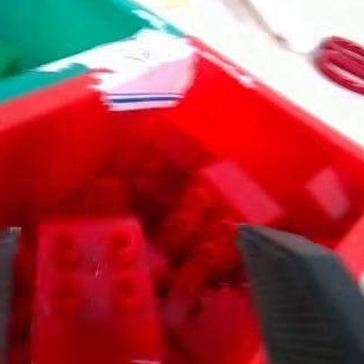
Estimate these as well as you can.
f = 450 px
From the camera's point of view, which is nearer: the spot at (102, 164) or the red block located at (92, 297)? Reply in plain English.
It looks like the red block located at (92, 297) is nearer.
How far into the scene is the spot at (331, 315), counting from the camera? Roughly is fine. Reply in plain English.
Approximately 7 cm.
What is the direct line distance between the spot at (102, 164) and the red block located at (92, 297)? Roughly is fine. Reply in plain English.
Roughly 8 cm in a straight line.
